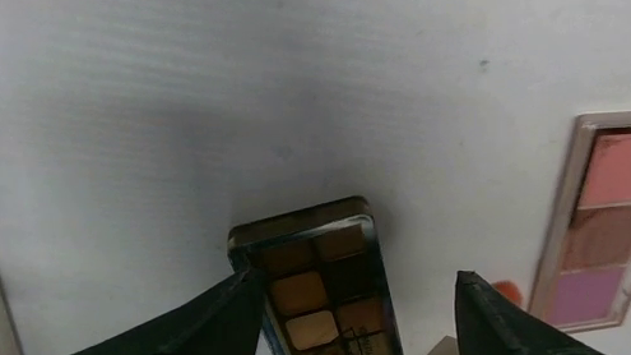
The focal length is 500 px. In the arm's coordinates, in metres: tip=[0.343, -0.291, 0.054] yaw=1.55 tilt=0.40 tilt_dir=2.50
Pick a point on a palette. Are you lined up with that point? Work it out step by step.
Palette: pixel (329, 323)
Going straight down, the gripper lands at: (340, 230)
Offset right in the image: about -0.006 m
Offset up in the image: about -0.043 m
Image right, in the arm's axes = (cos(yaw), sin(yaw)) = (cos(1.55), sin(1.55)) = (0.021, 1.000)
Image up, in the arm's axes = (-sin(yaw), cos(yaw)) = (-1.000, 0.021)
Move = offset right * image right + offset up * image up = -0.006 * (0.021, 1.000) + (-0.043) * (-1.000, 0.021) = (0.043, -0.007) m
New position = tip + move = (0.343, -0.291) + (0.043, -0.007) = (0.386, -0.298) m
Distance to move = sqrt(0.043^2 + (-0.007)^2) = 0.044 m
Lined up (within 0.02 m)? 0.044 >= 0.02, so no
